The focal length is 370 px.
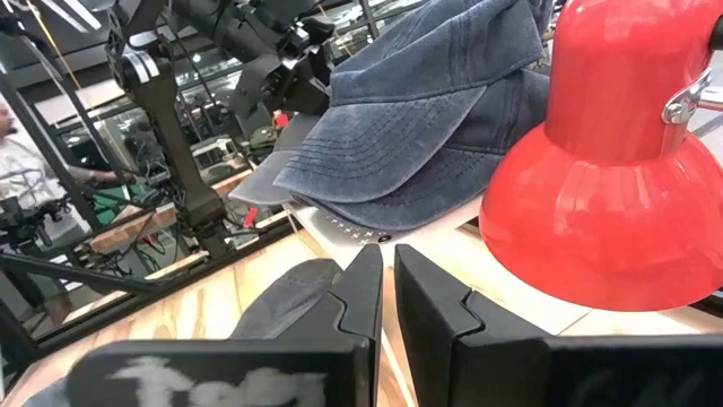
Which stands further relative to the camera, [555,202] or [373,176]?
[373,176]

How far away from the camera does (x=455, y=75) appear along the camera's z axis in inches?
9.58

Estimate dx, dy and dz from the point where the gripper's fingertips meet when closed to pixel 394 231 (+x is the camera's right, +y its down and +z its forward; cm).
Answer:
(1.2, -0.1, 12.7)

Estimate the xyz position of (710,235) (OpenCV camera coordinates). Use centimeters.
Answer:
(15.5, 1.4, 16.1)

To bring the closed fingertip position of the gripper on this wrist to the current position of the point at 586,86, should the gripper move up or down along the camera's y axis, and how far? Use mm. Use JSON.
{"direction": "up", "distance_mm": 68}

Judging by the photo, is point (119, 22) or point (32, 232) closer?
point (119, 22)

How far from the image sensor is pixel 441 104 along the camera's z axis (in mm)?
244

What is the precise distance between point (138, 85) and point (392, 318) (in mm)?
512

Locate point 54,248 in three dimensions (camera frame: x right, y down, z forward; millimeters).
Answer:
(-1497, 219, 1787)

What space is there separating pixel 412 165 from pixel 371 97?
5.7 cm

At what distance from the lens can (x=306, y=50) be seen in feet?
1.259

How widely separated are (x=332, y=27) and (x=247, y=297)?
16.68 inches

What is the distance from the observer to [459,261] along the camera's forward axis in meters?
0.477

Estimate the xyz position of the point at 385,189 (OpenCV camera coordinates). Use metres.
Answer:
(0.017, -0.009, 0.230)

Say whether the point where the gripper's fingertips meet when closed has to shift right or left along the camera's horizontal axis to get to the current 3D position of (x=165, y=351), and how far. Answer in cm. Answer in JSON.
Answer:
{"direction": "left", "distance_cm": 2.9}

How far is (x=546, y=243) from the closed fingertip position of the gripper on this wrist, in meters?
0.112

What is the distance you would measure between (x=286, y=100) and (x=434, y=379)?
37.1 cm

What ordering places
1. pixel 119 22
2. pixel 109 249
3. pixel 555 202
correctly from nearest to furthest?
pixel 555 202, pixel 119 22, pixel 109 249

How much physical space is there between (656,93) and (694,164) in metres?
0.046

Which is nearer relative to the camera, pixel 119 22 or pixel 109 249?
pixel 119 22

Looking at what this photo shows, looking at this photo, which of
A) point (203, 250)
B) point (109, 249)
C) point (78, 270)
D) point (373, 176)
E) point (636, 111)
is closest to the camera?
point (636, 111)

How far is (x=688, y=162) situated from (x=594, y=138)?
0.043m

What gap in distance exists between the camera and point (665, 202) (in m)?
0.158

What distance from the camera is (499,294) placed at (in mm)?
396

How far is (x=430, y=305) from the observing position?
71 millimetres

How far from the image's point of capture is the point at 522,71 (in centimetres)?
24.4

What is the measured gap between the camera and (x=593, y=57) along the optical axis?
14.6 centimetres
